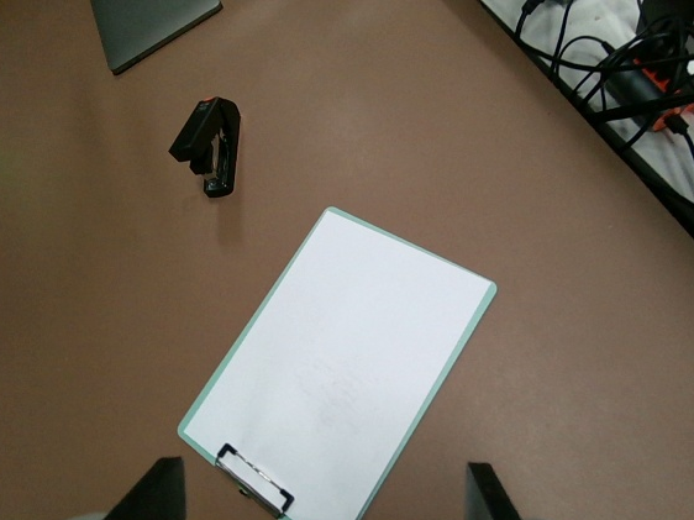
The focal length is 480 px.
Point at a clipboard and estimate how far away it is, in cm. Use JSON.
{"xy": [306, 414], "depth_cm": 48.6}
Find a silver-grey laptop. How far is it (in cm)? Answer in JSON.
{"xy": [133, 27], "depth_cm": 79.3}
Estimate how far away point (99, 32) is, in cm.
82.8
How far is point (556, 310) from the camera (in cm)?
45.6
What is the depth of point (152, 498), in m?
0.125
